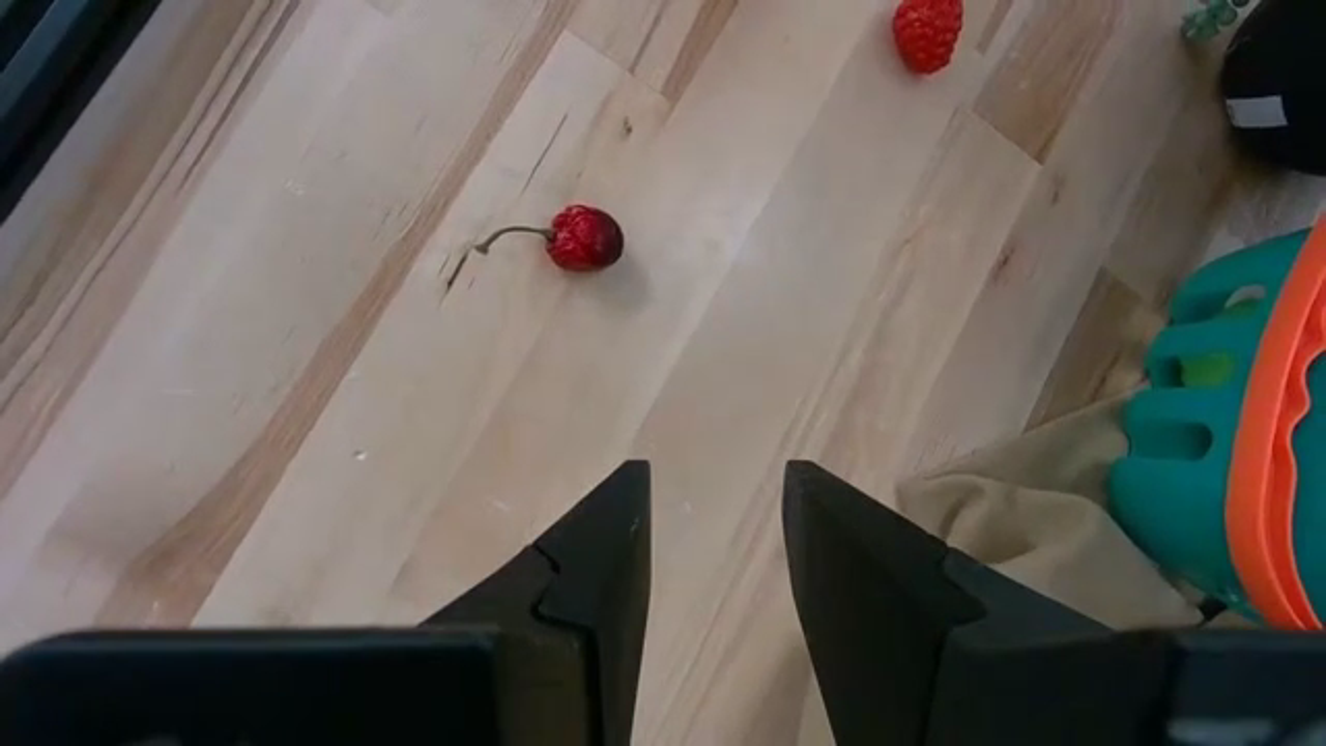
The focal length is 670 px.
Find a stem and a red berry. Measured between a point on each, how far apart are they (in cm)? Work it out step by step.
Stem: at (519, 228), depth ≈ 21.3 cm
Red berry: at (918, 34), depth ≈ 23.4 cm
Offset in the image plane ≈ 15.4 cm
Depth offset = 23.4 − 21.3 = 2.1 cm
Total distance = √(offset in the image plane² + depth offset²) = √(15.4² + 2.1²) = 15.5 cm
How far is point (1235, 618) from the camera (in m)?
0.264
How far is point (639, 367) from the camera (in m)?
0.223
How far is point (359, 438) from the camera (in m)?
0.201
